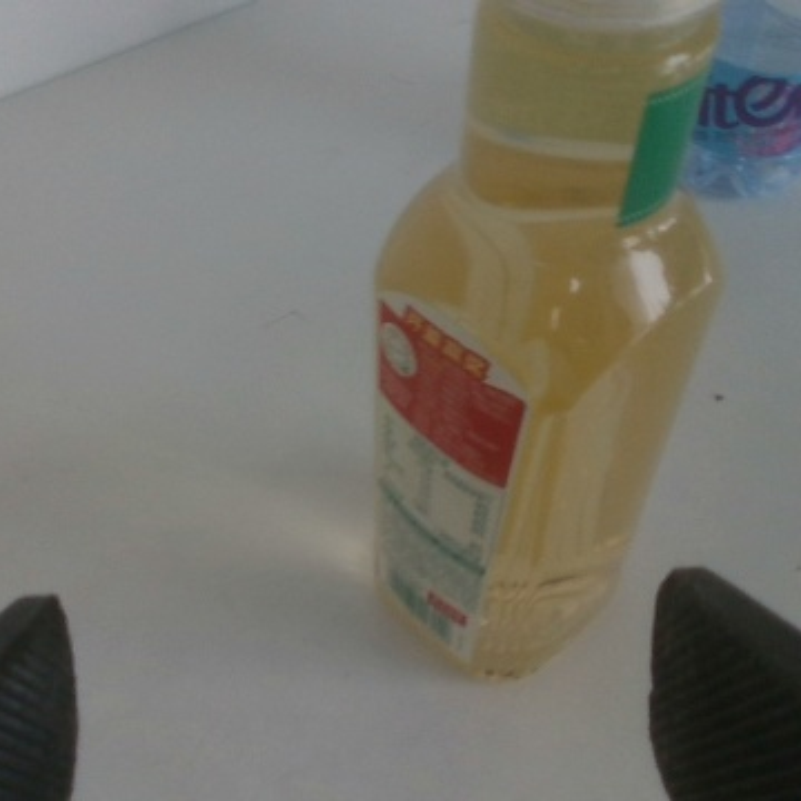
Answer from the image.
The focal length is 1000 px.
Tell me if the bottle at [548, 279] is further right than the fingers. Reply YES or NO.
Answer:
YES
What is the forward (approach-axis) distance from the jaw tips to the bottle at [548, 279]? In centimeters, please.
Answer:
7.9cm
